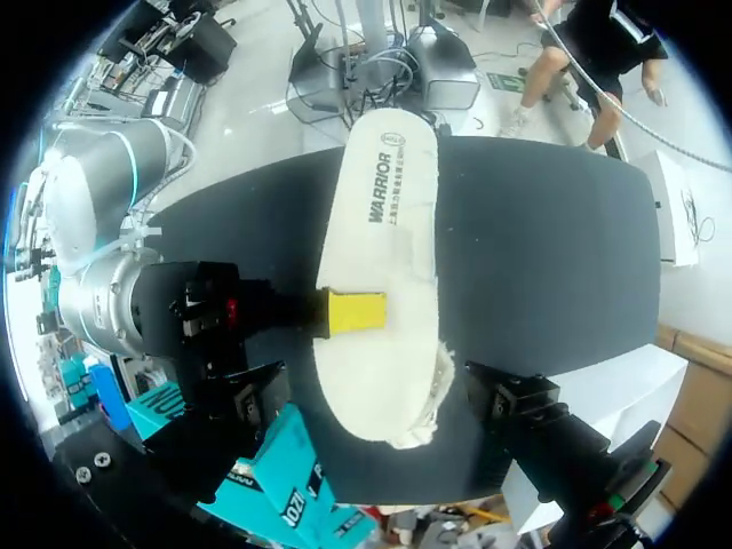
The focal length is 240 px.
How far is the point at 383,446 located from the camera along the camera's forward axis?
0.339 meters

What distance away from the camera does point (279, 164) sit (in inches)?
12.45

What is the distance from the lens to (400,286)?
153mm

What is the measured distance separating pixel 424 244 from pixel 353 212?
50 millimetres

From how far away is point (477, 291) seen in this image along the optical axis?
299 millimetres

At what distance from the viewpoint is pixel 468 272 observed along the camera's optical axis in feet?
0.978

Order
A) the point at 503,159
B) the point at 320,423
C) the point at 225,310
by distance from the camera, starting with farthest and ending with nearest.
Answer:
1. the point at 320,423
2. the point at 503,159
3. the point at 225,310

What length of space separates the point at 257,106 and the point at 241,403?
160.2cm

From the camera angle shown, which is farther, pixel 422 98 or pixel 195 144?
pixel 195 144

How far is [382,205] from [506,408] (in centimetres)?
13.3

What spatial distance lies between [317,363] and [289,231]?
226mm

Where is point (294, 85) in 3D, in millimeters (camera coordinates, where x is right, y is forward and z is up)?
(-316, 691, 790)

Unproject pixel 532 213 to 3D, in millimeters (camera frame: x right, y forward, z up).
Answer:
(224, 278, 97)

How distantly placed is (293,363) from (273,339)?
0.155 ft

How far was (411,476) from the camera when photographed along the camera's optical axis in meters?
0.341

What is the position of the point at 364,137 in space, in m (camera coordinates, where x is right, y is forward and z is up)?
(-0.006, 0.149, 0.102)

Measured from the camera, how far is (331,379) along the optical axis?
15.2cm

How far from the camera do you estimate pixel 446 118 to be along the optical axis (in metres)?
0.856

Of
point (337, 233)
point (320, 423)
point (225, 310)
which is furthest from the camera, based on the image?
point (320, 423)

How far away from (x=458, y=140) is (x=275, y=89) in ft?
4.605

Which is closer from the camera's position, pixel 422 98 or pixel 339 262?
pixel 339 262

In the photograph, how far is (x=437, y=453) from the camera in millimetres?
330

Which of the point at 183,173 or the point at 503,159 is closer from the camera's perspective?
the point at 503,159
